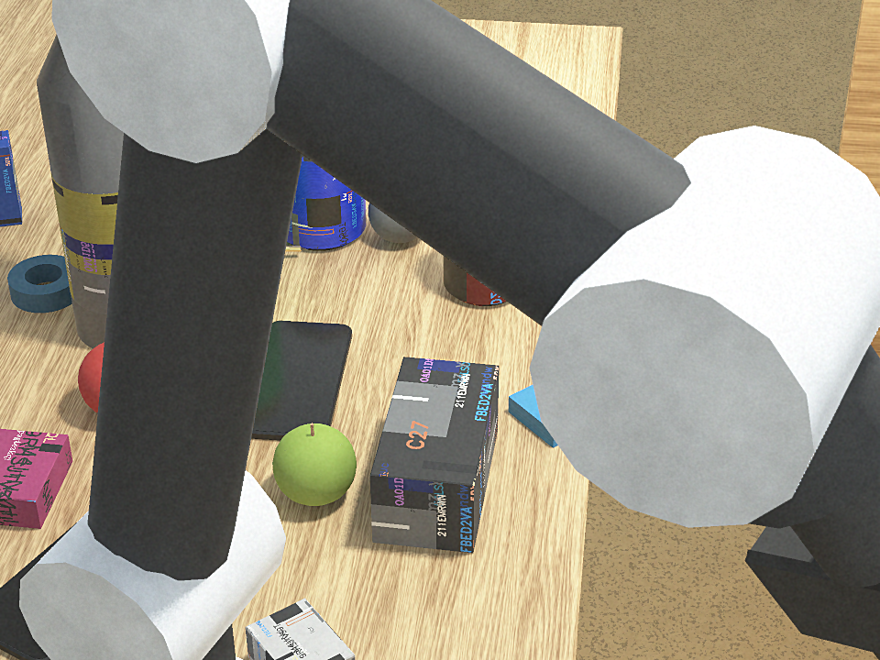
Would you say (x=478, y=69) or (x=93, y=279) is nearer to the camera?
(x=478, y=69)

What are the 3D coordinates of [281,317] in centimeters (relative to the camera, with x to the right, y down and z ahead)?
(-13.4, -1.0, 145.8)

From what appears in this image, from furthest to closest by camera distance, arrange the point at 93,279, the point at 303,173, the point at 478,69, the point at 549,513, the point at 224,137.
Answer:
the point at 303,173 → the point at 93,279 → the point at 549,513 → the point at 224,137 → the point at 478,69

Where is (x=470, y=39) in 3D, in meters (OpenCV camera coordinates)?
(0.012, -0.111, 0.660)

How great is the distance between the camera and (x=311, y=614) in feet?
3.73

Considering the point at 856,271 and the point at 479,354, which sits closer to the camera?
the point at 856,271

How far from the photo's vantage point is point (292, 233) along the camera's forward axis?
1528 mm

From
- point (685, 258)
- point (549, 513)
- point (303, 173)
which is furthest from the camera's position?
point (303, 173)

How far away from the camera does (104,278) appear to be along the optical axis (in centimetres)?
137.2

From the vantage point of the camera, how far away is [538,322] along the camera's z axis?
656 millimetres

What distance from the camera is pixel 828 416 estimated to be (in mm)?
587

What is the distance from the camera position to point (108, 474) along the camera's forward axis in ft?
2.90

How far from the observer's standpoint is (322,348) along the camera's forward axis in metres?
1.41

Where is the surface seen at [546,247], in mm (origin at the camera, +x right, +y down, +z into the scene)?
(39, -30, 622)

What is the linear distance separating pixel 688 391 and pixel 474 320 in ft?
2.85

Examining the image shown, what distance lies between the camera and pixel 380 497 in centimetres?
120.8

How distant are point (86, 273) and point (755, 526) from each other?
4.029 ft

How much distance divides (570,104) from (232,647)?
485mm

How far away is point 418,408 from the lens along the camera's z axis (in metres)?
1.26

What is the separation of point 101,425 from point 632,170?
36.7 cm

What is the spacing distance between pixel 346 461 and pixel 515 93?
0.64 metres

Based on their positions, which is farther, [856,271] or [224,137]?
[224,137]

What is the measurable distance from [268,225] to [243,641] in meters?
0.47
